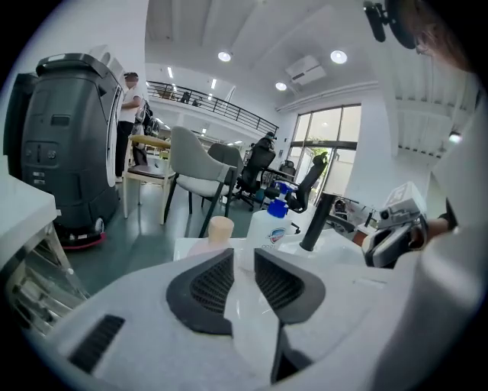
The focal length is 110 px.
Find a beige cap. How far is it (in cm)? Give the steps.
Location: (221, 227)
Endpoints: (221, 216), (221, 241)
Span in the image = 241 - 216 = 25 px
Actual span ≈ 3.2 cm
Distance = focal length · actual span / span in the image = 110 · 3.2 / 25 = 14.1 cm
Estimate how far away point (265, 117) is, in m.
6.08
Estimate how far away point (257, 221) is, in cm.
17.0
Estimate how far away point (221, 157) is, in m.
1.20
